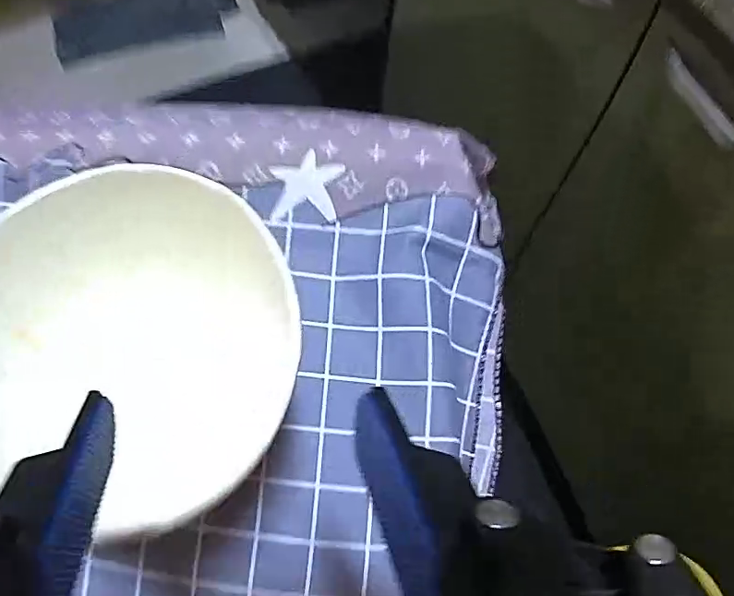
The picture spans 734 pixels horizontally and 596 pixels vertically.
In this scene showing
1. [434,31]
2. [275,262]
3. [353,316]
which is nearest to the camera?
[275,262]

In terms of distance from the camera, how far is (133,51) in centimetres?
131.0

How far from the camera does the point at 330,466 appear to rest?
269 millimetres

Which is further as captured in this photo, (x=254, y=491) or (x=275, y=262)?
(x=254, y=491)

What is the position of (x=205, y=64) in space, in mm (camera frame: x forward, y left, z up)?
(1311, 388, 591)

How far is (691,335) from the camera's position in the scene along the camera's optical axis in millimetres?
534

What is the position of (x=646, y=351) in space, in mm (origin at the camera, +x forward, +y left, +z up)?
(610, -331, -63)

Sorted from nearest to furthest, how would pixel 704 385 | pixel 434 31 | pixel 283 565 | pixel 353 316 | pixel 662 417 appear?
pixel 283 565, pixel 353 316, pixel 704 385, pixel 662 417, pixel 434 31

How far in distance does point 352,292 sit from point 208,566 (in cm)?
15.8

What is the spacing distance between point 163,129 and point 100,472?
0.263 m

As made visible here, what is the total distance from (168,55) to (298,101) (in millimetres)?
381

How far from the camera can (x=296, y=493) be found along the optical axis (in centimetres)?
26.2

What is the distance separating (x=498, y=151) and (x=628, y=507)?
53.2cm

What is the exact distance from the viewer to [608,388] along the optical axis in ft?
2.310

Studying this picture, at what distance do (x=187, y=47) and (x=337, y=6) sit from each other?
1.791 ft

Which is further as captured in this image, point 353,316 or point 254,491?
point 353,316

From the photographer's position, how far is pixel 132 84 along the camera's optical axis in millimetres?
1262

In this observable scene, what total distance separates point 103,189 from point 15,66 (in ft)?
4.837

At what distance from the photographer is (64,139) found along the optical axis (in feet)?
0.985

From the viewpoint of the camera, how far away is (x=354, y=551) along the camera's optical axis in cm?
25.4

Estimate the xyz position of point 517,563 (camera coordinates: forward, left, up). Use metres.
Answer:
(0.072, -0.023, -0.036)

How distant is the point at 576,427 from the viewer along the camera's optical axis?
2.647 ft

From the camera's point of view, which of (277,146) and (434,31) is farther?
(434,31)
